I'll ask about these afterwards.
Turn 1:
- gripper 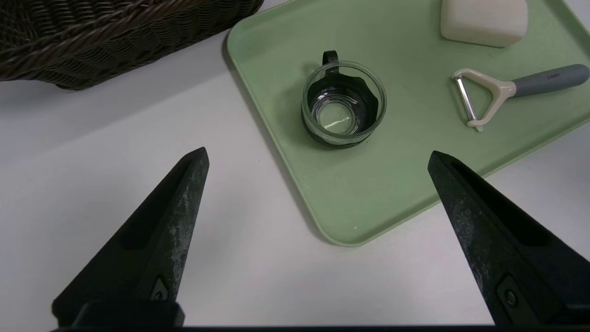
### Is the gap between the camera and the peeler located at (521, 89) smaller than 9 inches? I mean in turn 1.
no

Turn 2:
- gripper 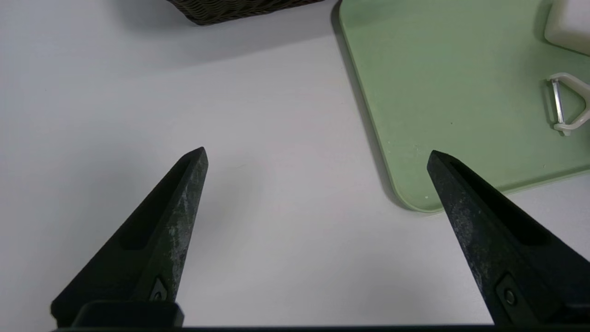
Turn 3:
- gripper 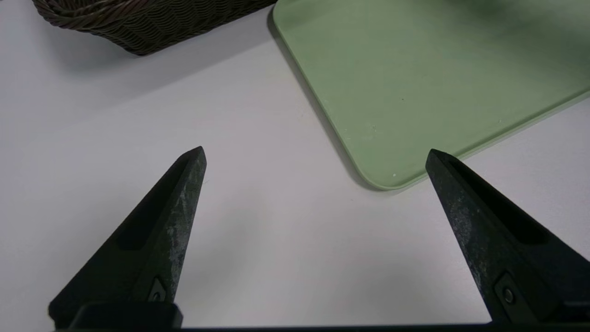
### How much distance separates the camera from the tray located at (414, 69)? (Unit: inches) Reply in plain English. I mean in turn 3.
The distance from the camera to the tray located at (414, 69) is 13.3 inches.

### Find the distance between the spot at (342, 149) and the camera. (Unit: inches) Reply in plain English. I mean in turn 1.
From where the picture was taken, the spot at (342, 149) is about 12.0 inches away.

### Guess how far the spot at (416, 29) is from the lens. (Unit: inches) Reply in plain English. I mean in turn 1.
The spot at (416, 29) sits 13.4 inches from the camera.

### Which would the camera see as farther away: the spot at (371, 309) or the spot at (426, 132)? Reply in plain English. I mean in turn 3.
Out of the spot at (371, 309) and the spot at (426, 132), the one further from the camera is the spot at (426, 132).

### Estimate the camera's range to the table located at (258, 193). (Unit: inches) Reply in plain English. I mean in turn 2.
The scene depth at the table located at (258, 193) is 12.2 inches.

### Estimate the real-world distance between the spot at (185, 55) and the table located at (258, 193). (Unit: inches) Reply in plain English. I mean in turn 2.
The distance from the spot at (185, 55) to the table located at (258, 193) is 7.3 inches.

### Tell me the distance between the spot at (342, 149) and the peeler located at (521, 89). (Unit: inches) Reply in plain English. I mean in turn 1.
Going straight from the spot at (342, 149) to the peeler located at (521, 89) covers 7.9 inches.

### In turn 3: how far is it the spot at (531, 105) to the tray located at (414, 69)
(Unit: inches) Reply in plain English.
Measured point to point, the spot at (531, 105) and the tray located at (414, 69) are 5.2 inches apart.

